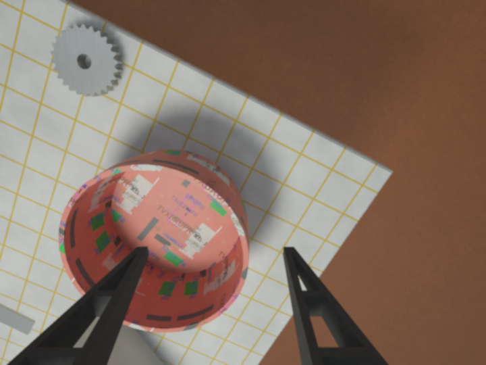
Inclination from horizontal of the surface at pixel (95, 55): 0°
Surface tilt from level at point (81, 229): 88°
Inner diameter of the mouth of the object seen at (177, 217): 144 mm
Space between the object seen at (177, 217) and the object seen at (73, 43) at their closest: 59 mm
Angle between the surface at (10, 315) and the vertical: 89°
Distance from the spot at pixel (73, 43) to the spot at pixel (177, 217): 177 mm
